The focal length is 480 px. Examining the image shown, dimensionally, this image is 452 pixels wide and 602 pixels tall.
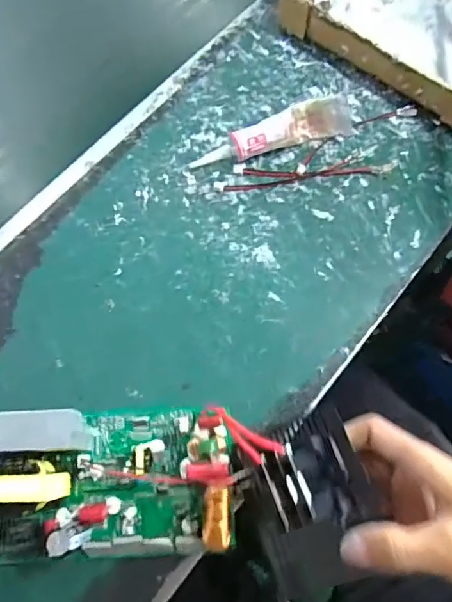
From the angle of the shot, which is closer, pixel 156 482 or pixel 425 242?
pixel 156 482

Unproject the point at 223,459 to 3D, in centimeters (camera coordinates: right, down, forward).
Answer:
(-0.2, 11.1, 33.5)

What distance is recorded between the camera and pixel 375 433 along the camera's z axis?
29.5 cm

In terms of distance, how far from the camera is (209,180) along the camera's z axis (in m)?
0.416

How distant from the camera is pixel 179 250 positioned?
1.295 ft

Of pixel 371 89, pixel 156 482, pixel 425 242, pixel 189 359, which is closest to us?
pixel 156 482

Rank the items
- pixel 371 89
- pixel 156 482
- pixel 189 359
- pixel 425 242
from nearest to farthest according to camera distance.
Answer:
pixel 156 482 → pixel 189 359 → pixel 425 242 → pixel 371 89

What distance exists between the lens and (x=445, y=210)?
41.3 cm

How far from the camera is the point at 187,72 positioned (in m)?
0.457

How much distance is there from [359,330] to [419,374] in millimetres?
635

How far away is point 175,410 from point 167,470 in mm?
41

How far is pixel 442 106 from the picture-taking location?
0.436 metres

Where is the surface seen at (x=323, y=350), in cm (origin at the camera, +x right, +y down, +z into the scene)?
(7.6, 3.8, 37.1)

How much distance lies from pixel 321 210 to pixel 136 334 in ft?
0.613

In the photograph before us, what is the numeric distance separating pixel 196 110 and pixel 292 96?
3.61 inches

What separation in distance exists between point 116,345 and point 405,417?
0.360 m

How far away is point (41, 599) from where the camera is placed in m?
0.321

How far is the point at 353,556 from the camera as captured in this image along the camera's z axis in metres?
0.268

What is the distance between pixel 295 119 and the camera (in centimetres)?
41.7

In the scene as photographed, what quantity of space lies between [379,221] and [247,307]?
0.139 m

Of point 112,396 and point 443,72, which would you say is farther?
point 443,72

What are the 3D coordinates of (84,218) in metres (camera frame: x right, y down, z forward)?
(-0.120, -0.070, 0.403)
